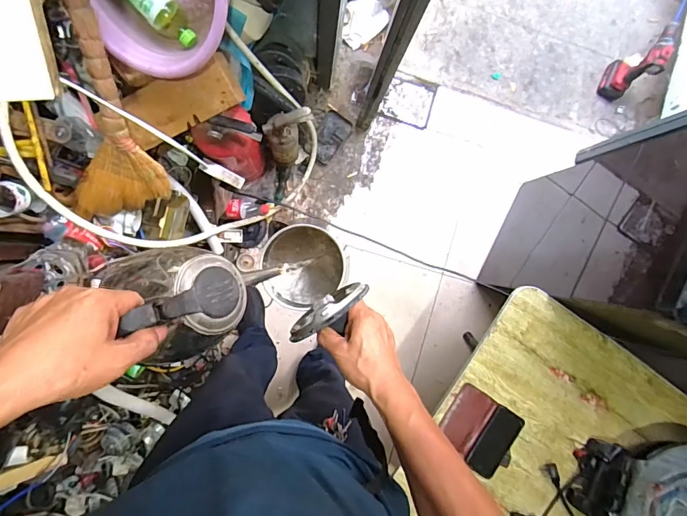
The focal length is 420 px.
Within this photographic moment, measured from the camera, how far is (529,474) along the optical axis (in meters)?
1.024

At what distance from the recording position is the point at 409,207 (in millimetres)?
1487

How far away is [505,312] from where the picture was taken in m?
1.019

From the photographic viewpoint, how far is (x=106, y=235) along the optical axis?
3.405 feet

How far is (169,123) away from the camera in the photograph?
35.77 inches

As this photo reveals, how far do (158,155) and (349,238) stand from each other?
25.57 inches

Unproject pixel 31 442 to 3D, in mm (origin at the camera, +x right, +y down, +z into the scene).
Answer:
(-783, 464, 1048)

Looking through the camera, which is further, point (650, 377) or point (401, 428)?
point (650, 377)

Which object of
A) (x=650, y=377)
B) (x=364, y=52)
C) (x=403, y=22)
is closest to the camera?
(x=403, y=22)

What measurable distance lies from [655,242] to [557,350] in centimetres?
89.2

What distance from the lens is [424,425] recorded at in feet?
1.530

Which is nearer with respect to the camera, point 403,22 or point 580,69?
point 403,22

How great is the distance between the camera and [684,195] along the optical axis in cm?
182.8

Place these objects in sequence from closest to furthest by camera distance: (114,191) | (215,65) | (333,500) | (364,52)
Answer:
(333,500), (215,65), (114,191), (364,52)

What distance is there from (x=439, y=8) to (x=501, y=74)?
33.0cm

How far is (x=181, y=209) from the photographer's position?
3.594ft

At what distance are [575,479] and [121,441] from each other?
1236 mm

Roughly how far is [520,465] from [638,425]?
0.330 meters

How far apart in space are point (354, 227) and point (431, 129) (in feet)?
1.485

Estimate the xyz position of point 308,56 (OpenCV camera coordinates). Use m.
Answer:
(-0.107, -0.619, 1.281)

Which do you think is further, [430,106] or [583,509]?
[430,106]

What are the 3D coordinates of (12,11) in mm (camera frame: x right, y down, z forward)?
(-297, -221, 374)

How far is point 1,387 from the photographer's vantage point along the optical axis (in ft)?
0.911
